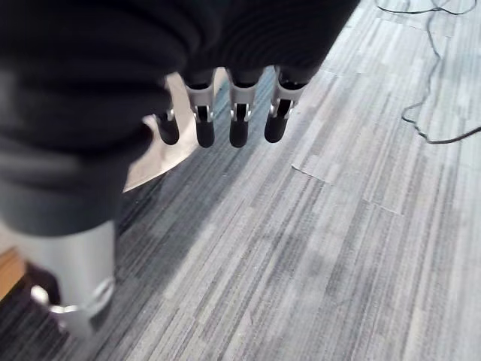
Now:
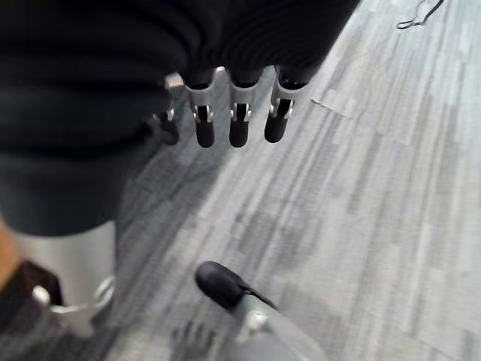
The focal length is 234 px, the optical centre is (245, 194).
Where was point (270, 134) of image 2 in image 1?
on the gripper
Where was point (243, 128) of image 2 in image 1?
on the gripper
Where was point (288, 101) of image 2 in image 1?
on the gripper
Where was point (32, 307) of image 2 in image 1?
out of view
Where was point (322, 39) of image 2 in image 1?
on the gripper
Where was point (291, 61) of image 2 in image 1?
on the gripper
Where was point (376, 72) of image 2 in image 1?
on the gripper
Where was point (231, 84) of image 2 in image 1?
on the gripper
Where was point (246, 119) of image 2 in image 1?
on the gripper
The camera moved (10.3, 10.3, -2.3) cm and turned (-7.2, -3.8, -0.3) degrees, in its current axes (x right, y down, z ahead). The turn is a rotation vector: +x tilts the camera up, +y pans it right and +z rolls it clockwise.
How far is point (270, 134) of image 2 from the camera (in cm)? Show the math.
Same point in image 1: it moves with the camera, so can't triangulate
Depth ≈ 19.2 cm
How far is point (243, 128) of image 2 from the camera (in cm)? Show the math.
Same point in image 1: it moves with the camera, so can't triangulate
Depth ≈ 17.8 cm
